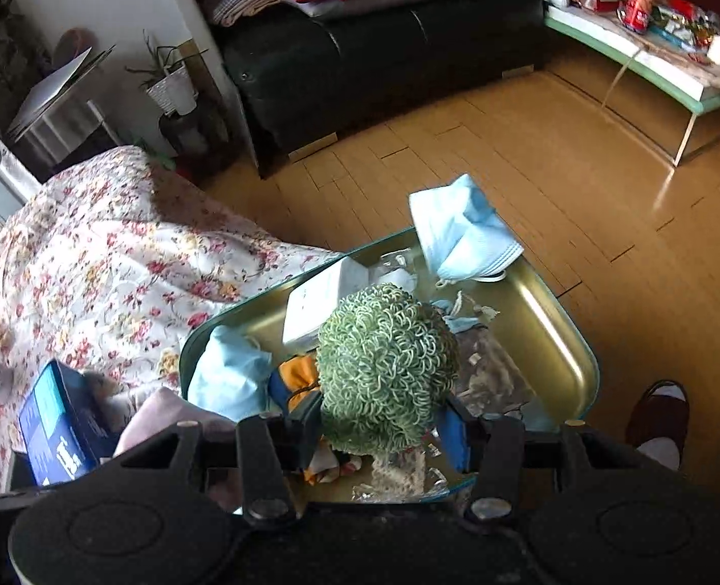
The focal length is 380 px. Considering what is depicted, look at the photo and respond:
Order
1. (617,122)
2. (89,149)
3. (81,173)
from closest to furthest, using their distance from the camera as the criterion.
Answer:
1. (81,173)
2. (89,149)
3. (617,122)

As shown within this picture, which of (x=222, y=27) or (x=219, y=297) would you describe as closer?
(x=219, y=297)

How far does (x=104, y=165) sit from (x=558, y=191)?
1.05m

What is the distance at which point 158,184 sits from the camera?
56.8 centimetres

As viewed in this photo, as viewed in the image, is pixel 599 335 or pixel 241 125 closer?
pixel 599 335

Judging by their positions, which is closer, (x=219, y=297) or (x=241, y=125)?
(x=219, y=297)

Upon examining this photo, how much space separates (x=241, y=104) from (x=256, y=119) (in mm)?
64

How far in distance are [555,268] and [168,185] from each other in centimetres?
78.1

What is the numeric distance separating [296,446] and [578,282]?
2.527ft

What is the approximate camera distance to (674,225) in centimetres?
70.4

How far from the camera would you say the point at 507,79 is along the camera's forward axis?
3.728 feet

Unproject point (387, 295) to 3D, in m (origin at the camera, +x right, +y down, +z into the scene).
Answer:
(0.009, 0.001, 0.125)

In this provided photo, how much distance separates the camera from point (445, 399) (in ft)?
0.39

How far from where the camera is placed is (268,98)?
0.87 meters

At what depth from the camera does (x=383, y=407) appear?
111 mm

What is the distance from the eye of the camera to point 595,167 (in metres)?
0.85

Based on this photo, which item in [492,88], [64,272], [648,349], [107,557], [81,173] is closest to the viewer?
[107,557]

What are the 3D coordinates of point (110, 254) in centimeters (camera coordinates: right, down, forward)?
(-35.5, -5.7, 45.2)

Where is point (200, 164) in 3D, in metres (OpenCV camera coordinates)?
(-0.553, -0.443, 1.174)

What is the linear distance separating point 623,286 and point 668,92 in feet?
2.01

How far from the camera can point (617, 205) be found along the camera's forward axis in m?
0.77

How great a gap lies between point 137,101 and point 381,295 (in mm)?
1187

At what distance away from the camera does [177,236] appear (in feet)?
1.44
